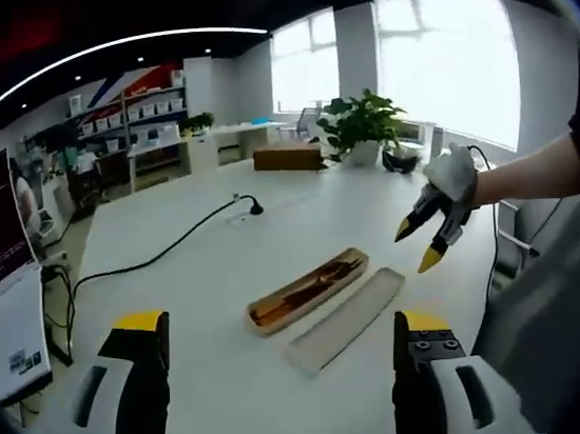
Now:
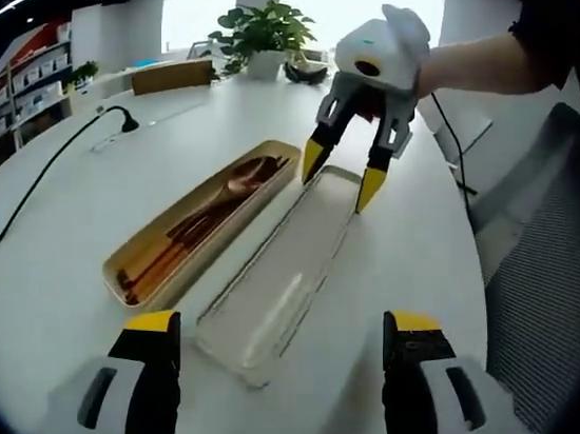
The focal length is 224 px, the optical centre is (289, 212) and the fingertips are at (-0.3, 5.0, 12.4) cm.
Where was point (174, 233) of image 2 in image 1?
[286, 298]
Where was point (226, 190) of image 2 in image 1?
[318, 280]
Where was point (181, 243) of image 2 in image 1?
[290, 304]
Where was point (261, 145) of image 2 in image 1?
[345, 251]
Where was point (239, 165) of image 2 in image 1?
[329, 266]
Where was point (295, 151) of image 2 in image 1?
[366, 257]
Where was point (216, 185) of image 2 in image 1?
[314, 276]
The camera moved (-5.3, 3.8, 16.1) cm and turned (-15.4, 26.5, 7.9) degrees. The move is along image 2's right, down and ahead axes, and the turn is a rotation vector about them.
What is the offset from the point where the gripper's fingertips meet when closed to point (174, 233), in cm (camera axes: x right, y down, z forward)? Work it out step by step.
In image 1: (286, 298)
Lens distortion: too large to triangulate
Depth ≈ 15.9 cm
Right of the camera ≈ -9.0 cm
Down from the camera ≈ 1.7 cm
From the fingertips = (right, down, depth) - fingertips = (-9.0, 1.7, 15.9) - (-0.3, 5.0, 12.4) = (-8.7, -3.3, 3.5) cm
Would closing now pinch that exact spot? no
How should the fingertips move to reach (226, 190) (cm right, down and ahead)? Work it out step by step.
In image 1: (318, 280)
Lens distortion: too large to triangulate
Depth ≈ 19.9 cm
Right of the camera ≈ -5.8 cm
Down from the camera ≈ -2.0 cm
From the fingertips = (right, down, depth) - fingertips = (-5.8, -2.0, 19.9) - (-0.3, 5.0, 12.4) = (-5.5, -7.0, 7.5) cm
Would closing now pinch that exact spot? no
